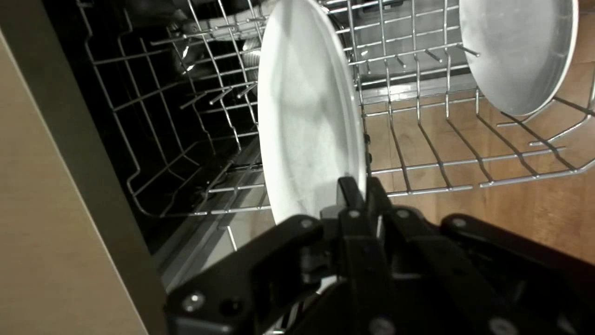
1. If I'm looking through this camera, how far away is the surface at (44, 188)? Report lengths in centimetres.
25.7
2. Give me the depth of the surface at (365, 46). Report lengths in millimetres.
506
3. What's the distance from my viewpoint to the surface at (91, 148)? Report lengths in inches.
10.5
